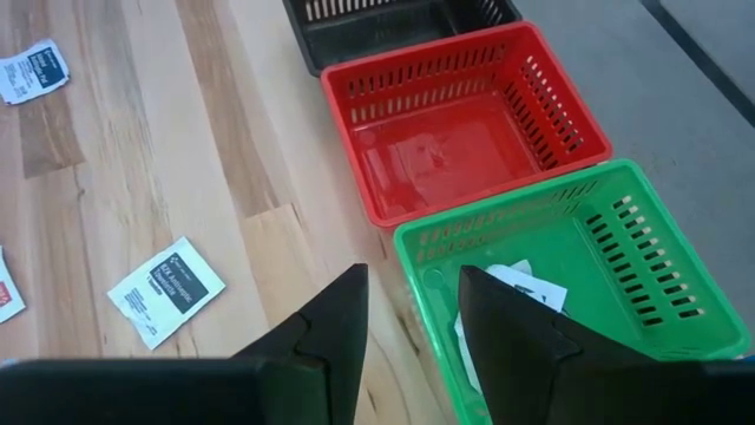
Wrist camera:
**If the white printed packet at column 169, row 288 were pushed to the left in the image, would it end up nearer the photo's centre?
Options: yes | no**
no

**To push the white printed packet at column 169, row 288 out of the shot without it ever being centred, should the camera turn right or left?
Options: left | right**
right

